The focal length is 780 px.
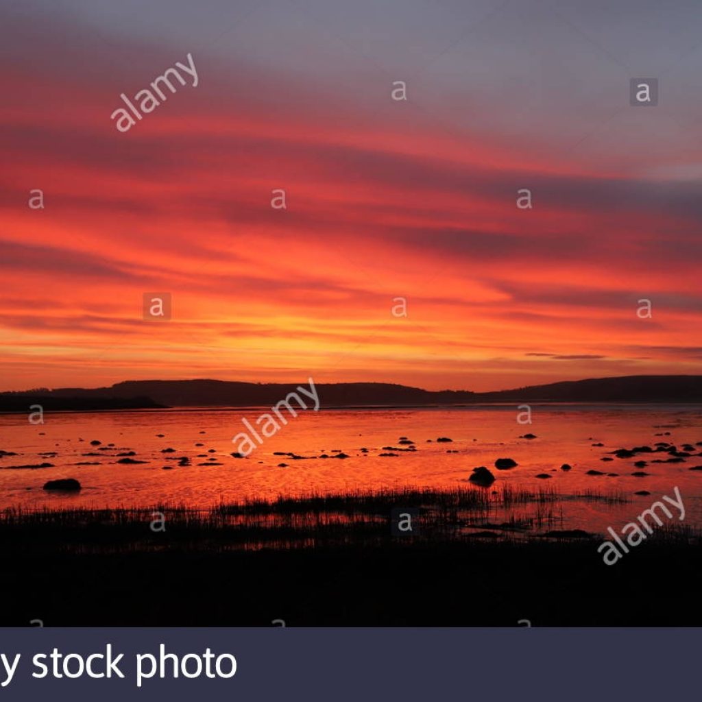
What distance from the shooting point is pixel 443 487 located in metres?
49.7

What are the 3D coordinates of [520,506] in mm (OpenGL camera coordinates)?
(8773, -8029, -40469)

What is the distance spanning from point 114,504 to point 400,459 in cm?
3517

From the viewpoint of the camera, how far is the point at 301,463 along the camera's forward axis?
68.9 meters

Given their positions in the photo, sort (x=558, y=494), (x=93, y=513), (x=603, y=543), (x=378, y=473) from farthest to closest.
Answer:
(x=378, y=473) > (x=558, y=494) > (x=93, y=513) > (x=603, y=543)

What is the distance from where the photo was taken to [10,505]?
42.6 m

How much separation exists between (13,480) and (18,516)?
68.2 feet

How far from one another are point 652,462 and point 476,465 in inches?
574

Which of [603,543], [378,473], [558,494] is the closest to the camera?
[603,543]

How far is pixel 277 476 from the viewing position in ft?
189

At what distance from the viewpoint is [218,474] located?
58625mm

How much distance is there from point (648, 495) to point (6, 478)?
4315cm

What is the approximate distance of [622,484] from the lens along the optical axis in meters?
50.6

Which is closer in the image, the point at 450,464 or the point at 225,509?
the point at 225,509

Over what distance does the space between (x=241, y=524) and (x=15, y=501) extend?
1801 centimetres

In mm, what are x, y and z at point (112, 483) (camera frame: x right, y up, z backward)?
(-16359, -9083, -53594)

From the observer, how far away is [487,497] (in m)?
43.7

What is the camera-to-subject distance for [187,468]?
63.3 metres

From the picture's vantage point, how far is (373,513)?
37969 millimetres

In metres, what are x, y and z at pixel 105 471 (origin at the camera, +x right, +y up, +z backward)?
(-19.39, -9.49, -61.75)

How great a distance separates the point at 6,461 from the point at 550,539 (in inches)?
2139

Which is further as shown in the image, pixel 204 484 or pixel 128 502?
pixel 204 484
